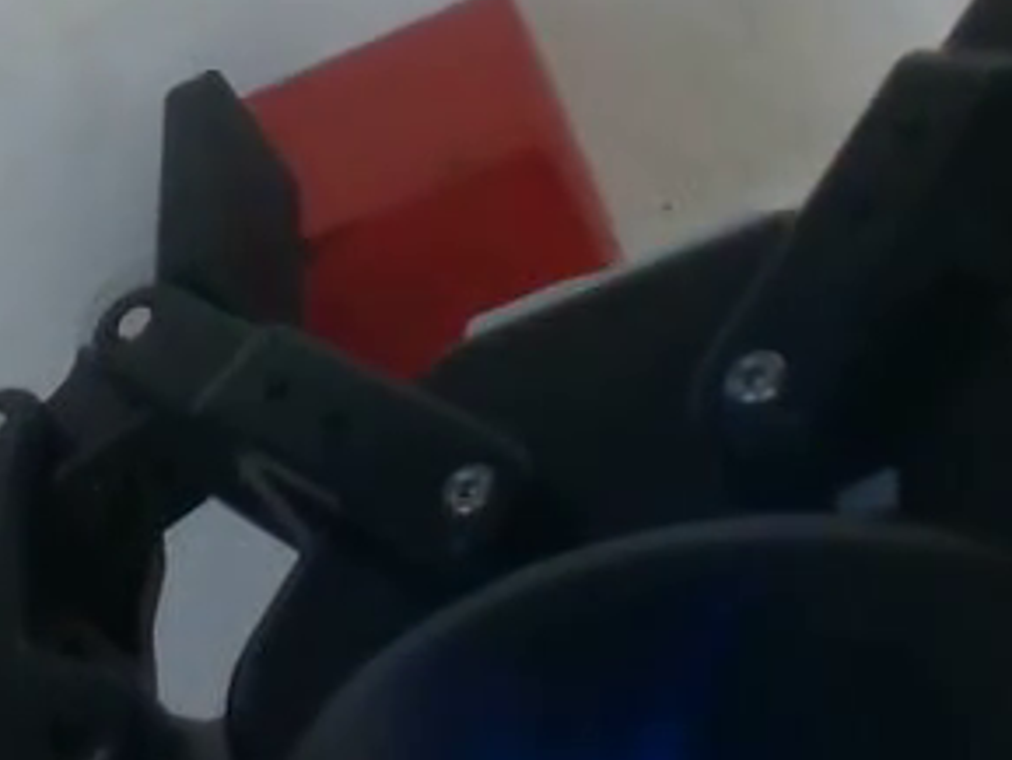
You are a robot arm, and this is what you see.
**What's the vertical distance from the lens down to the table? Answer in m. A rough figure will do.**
0.30 meters

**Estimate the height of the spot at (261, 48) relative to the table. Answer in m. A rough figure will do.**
0.00 meters

